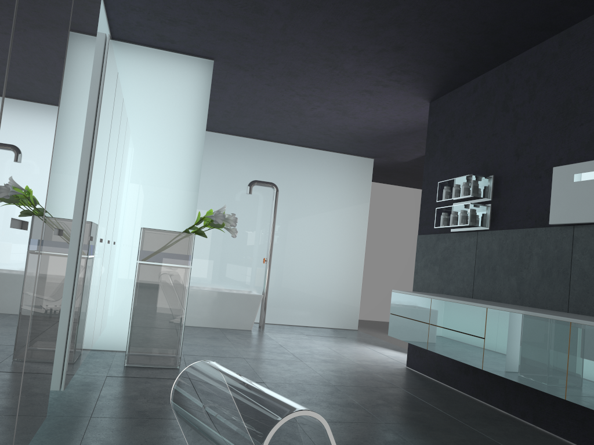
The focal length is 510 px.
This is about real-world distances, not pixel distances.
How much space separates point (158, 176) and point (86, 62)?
3.95 m

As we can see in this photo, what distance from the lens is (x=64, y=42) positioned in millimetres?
1984

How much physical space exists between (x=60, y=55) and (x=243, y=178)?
8654 millimetres

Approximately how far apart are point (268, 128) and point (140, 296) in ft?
16.8

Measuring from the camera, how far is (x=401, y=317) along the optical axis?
593cm

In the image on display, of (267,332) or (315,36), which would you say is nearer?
(315,36)

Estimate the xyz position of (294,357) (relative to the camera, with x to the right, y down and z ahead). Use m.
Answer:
(-0.04, 1.70, 7.06)

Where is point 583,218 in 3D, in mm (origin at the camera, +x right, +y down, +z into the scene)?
(2439, -132, 4372)

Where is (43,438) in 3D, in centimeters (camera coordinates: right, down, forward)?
(-160, 130, 325)

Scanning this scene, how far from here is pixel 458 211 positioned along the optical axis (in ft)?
20.8

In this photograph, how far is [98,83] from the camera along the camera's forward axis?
3200 mm

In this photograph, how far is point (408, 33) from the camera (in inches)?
212

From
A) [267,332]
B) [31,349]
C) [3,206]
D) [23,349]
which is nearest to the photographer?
[3,206]

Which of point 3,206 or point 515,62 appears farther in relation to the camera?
point 515,62

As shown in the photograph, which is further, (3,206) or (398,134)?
(398,134)

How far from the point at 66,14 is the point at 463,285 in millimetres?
5201

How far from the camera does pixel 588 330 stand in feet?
11.2

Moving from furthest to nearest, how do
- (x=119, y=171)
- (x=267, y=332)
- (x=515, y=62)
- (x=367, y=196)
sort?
(x=367, y=196)
(x=267, y=332)
(x=515, y=62)
(x=119, y=171)

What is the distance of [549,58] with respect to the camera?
16.9 feet

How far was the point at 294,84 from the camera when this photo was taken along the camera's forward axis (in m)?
7.26

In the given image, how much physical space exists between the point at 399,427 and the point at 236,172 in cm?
718

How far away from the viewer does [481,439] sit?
13.7ft

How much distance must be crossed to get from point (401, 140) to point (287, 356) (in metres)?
4.78
